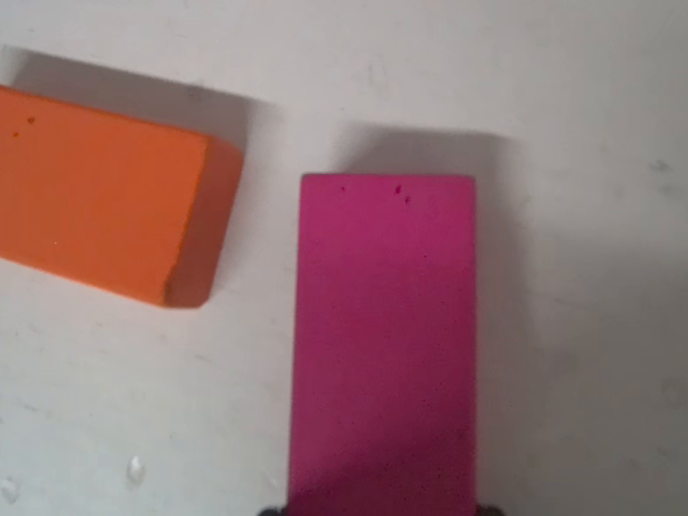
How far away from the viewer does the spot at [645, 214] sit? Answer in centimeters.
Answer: 10.1 cm
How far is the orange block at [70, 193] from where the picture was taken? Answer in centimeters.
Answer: 11.0 cm
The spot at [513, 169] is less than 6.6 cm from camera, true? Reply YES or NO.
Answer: NO
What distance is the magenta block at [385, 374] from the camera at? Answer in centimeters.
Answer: 9.3 cm
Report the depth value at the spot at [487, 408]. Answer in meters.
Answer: 0.106 m
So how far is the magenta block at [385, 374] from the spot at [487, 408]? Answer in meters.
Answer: 0.024 m
